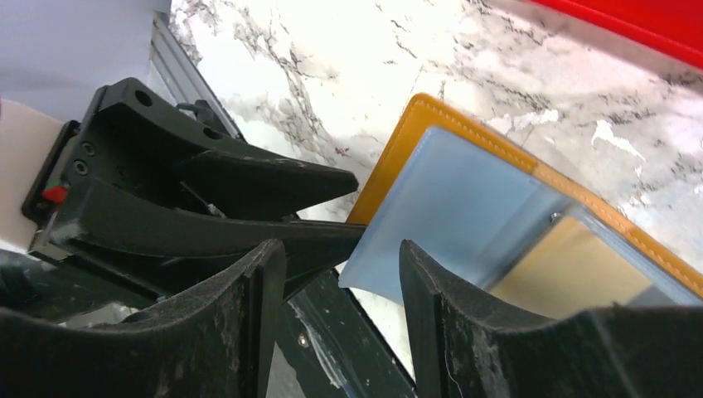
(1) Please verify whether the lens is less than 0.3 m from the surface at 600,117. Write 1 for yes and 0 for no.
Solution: 1
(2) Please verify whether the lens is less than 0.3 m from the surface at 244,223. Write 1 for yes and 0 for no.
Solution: 1
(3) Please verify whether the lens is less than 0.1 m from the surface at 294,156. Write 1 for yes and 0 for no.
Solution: 0
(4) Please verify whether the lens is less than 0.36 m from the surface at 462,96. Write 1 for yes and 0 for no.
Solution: 1
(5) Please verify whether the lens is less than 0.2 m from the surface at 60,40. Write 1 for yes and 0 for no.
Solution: 0
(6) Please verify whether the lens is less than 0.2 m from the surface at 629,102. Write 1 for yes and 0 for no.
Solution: 1
